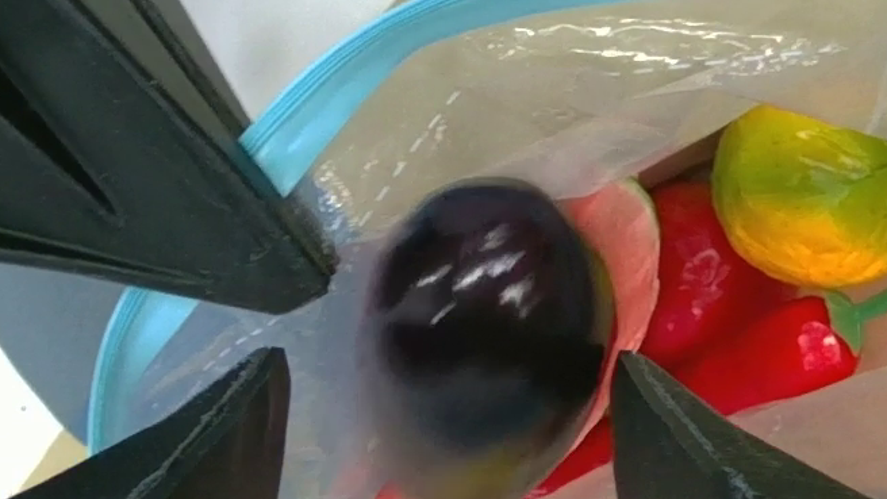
What's the approach distance from the fingertips to the purple eggplant at (483, 313)?
17 mm.
How far is the purple eggplant at (483, 313) displaced sideways from the gripper fingers?
5 mm to the right.
